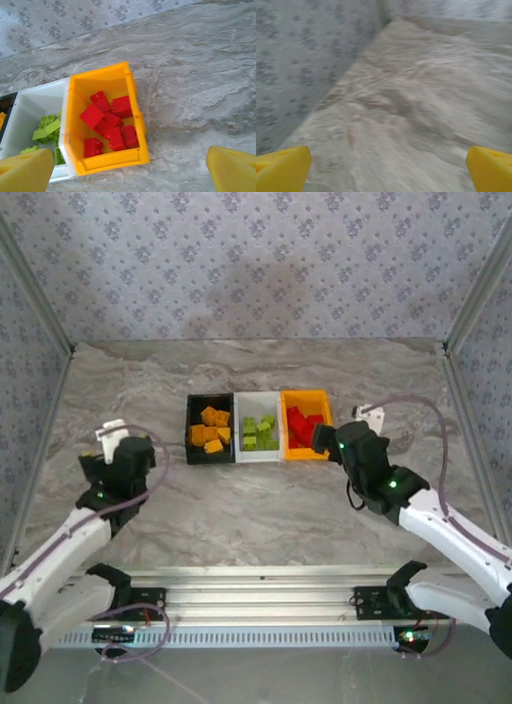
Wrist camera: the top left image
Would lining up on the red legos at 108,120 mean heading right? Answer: no
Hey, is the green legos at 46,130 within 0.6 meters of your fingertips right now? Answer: yes
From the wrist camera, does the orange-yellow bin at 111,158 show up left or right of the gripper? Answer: left
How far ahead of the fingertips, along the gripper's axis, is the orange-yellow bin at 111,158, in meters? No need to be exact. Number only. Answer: 0.11
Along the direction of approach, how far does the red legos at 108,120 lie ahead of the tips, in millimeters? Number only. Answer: 161
